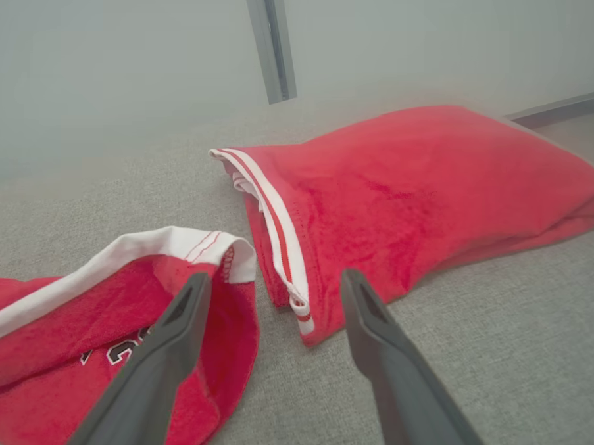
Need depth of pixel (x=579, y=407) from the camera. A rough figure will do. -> 5 inches.
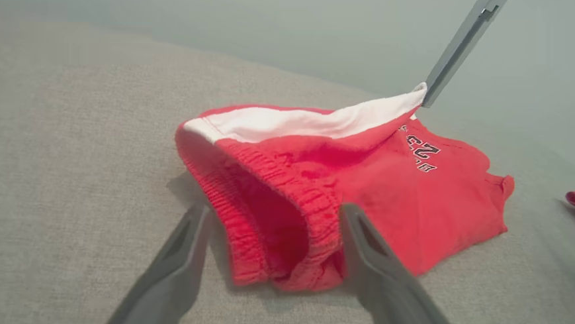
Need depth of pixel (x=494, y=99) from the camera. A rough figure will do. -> 35 inches.
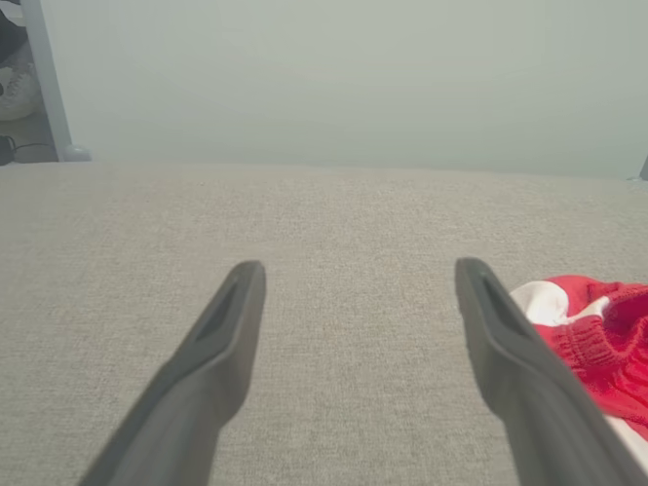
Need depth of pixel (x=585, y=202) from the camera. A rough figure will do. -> 17 inches.
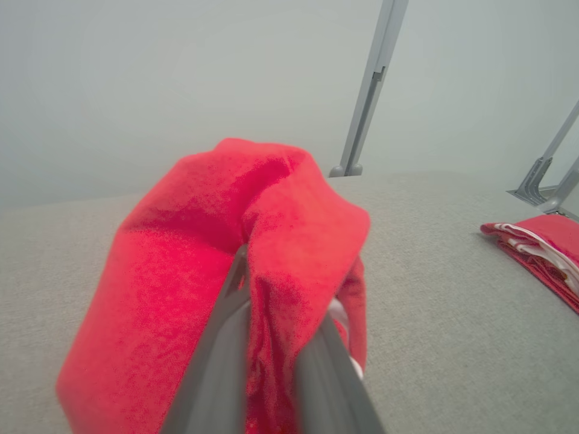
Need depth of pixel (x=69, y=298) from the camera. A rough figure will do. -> 9 inches.
